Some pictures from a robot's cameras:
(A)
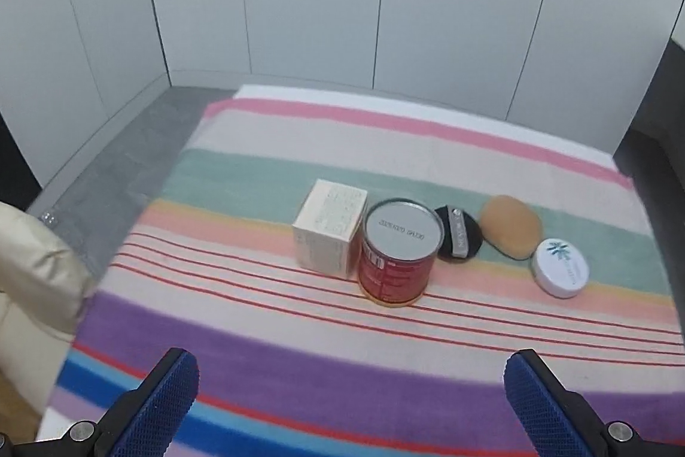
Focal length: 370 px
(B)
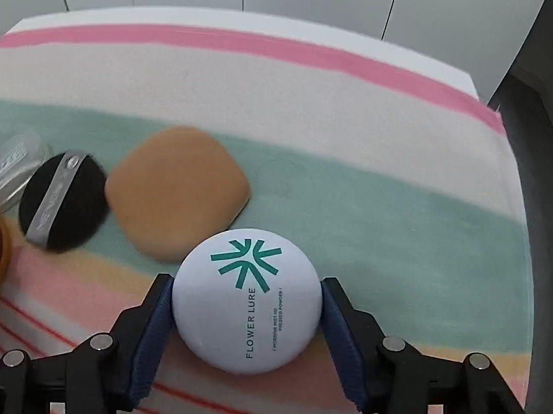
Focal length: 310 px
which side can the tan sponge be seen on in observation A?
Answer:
right
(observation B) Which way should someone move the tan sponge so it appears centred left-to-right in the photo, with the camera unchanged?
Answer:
right
